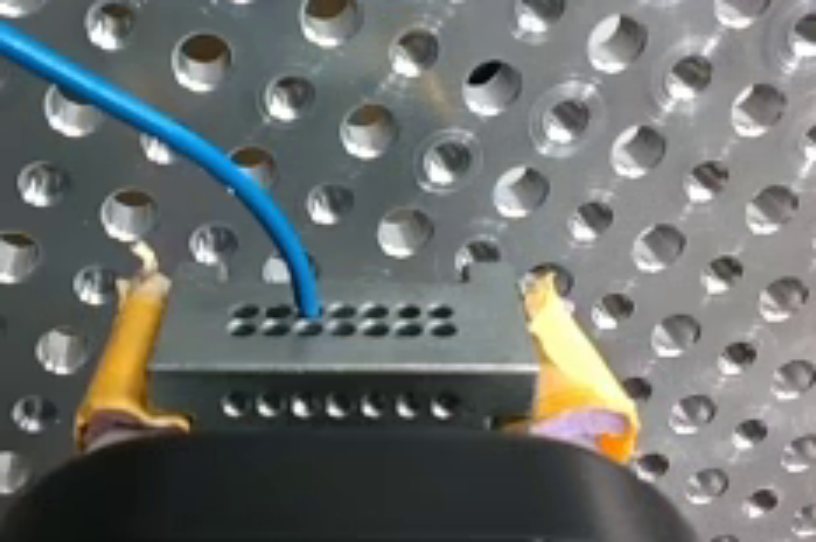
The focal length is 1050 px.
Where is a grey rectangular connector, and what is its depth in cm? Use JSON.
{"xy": [415, 354], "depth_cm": 11.1}
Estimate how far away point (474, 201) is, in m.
0.173
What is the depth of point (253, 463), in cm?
8.2
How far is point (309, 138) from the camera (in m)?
0.164
